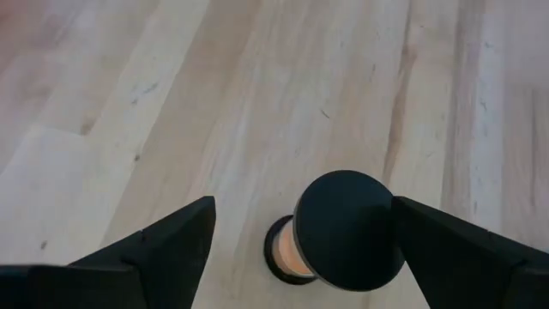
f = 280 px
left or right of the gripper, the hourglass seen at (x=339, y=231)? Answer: right
